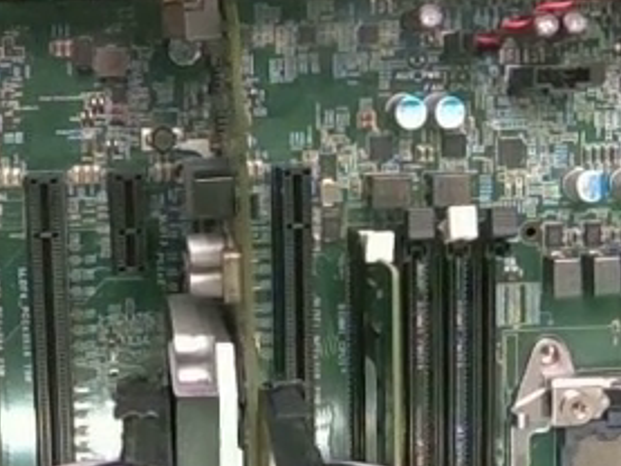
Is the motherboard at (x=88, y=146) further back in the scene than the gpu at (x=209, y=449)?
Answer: Yes.
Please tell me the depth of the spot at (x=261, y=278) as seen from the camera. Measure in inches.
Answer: Depth: 8.9 inches.
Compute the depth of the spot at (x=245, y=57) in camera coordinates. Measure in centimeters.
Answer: I'd say 21.9 centimeters.
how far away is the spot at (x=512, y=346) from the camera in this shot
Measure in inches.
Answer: It's 9.6 inches away.
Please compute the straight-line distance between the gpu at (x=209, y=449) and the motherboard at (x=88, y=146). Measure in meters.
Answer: 0.092 meters
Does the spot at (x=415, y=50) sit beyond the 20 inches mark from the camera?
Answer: No.
